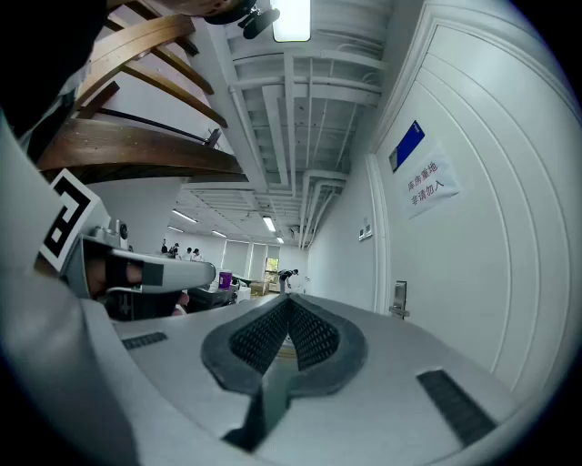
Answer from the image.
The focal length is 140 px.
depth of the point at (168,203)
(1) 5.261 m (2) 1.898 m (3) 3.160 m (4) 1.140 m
2
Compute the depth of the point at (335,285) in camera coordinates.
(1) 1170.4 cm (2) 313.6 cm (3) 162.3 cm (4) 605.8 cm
3
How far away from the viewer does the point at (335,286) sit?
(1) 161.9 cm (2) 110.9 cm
1
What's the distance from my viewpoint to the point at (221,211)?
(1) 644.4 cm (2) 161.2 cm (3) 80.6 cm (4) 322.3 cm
4
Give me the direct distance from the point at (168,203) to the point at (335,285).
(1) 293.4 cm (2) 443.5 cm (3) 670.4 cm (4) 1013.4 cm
1
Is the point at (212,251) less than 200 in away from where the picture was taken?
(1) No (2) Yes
2
